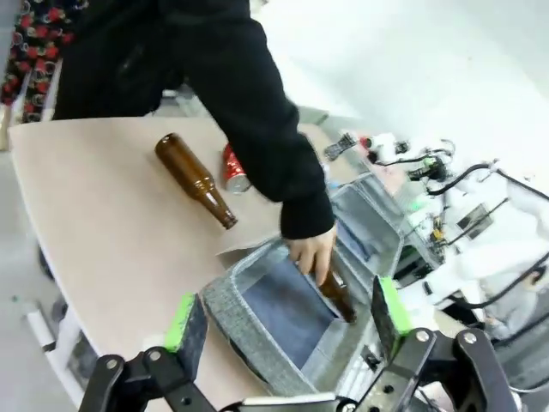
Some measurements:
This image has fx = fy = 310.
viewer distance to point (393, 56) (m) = 3.15
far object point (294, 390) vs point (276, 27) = point (276, 27)
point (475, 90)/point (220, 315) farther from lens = point (475, 90)
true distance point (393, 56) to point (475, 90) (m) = 1.04
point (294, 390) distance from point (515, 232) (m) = 3.60
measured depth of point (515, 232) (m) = 2.75
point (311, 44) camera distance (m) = 2.93
